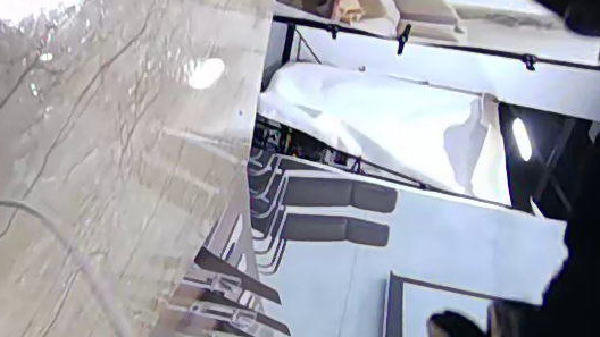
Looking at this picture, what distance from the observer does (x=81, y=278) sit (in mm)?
452

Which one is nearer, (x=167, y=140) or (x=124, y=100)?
(x=124, y=100)

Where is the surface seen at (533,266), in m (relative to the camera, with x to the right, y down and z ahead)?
(0.420, 0.187, 1.284)

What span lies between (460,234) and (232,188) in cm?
52.8

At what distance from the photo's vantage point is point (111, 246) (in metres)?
0.503

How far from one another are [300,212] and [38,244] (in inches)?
36.30

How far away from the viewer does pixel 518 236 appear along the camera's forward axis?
1.379 m

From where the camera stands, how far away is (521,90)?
5.536 m

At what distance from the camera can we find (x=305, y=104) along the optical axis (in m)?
4.884

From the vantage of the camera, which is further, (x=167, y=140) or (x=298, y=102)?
(x=298, y=102)

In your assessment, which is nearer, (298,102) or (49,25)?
(49,25)

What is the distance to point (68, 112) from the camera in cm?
37.0

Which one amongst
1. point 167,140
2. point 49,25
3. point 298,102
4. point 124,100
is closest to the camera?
point 49,25

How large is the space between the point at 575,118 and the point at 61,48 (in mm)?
5754

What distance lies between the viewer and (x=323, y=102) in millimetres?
4985

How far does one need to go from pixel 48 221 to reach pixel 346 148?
14.106ft

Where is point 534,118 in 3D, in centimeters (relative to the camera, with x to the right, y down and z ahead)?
(186.8, -39.5, 579.5)

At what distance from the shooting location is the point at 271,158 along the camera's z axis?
1.359m

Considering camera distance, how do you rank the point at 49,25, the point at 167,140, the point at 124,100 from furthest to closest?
1. the point at 167,140
2. the point at 124,100
3. the point at 49,25

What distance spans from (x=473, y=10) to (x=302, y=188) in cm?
158.0

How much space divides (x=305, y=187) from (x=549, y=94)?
181.62 inches

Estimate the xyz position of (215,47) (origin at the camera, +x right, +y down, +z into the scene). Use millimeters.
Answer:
(-96, -135, 698)

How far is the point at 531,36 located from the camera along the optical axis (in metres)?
2.336
